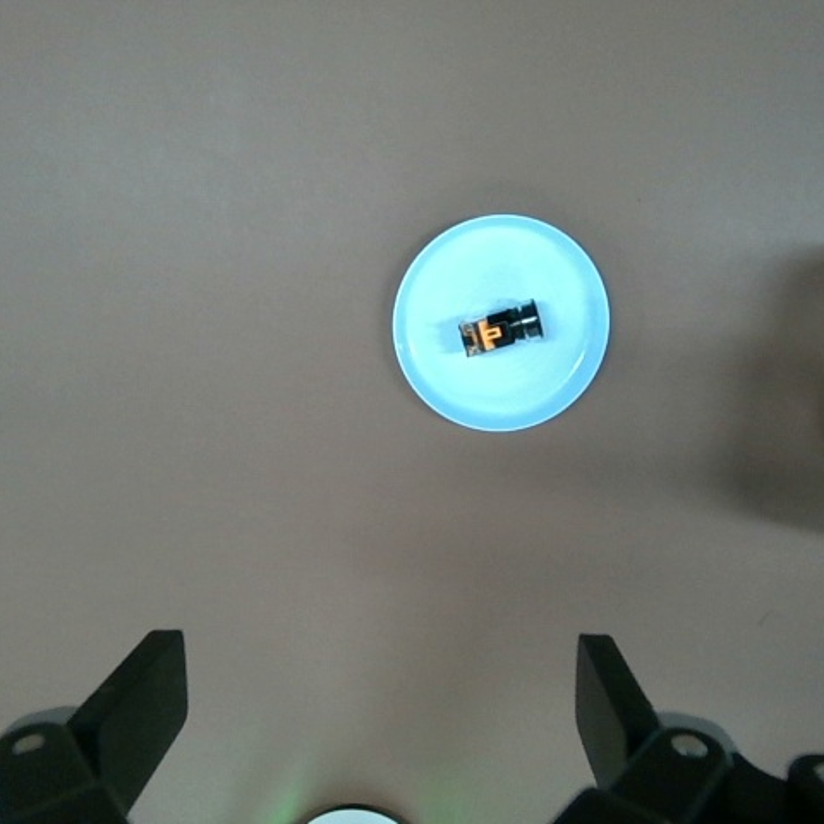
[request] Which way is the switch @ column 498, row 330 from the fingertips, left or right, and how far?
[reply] 0.073 m right
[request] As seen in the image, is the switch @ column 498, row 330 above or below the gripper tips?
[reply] above
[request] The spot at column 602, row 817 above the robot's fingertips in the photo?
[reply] no
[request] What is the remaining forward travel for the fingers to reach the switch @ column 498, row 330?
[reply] roughly 0.398 m
